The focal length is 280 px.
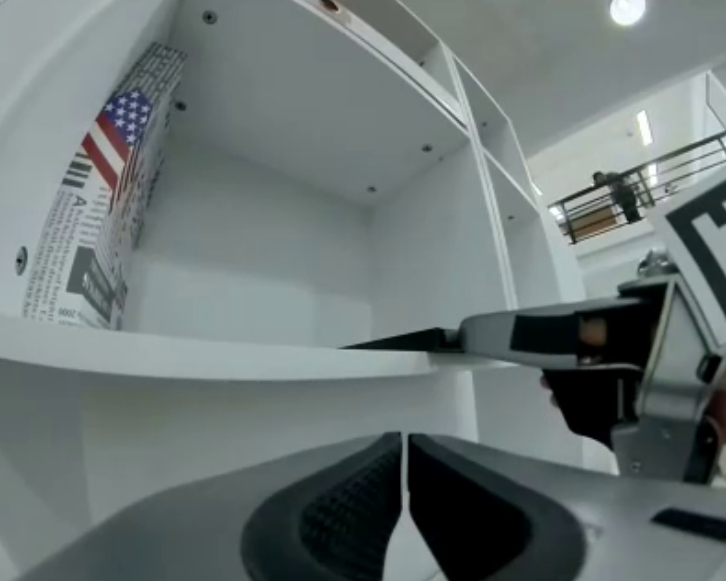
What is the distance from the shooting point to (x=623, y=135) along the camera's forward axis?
327.6 cm

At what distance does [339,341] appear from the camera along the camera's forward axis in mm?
428

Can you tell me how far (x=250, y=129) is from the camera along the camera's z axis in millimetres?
345

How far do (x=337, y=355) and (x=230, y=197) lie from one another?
1.103ft

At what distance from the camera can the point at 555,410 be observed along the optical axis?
1.461 feet

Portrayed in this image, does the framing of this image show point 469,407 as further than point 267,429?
Yes

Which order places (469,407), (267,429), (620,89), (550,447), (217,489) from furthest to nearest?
(620,89), (469,407), (550,447), (267,429), (217,489)

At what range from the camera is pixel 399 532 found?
41.8 cm

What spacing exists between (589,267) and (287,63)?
180.76 inches

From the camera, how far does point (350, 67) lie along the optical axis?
265 millimetres

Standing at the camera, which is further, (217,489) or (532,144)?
(532,144)

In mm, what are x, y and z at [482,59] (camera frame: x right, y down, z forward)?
(1628, -3439, 3159)

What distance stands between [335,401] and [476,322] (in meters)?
0.33

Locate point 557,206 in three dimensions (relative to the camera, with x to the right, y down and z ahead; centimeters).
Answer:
(338.1, -152.3, 405.5)

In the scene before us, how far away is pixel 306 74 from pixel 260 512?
37.2 cm

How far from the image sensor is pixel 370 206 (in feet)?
1.73

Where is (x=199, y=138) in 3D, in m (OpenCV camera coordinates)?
(-0.237, -0.214, 0.349)

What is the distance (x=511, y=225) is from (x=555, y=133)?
536.4 centimetres

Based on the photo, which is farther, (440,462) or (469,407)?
(469,407)

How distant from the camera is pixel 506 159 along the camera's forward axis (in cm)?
61.6

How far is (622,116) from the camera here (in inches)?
128.05

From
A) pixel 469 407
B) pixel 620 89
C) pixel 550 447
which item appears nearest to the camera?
pixel 550 447

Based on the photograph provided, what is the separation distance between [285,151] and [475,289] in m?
0.33
